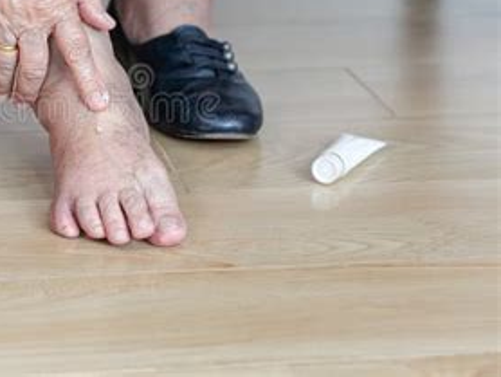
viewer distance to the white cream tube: 2.0 meters
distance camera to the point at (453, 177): 2.0 meters
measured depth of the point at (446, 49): 2.3 meters
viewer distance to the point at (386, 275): 1.8 meters
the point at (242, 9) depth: 2.5 meters
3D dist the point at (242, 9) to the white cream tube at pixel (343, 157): 0.5 meters
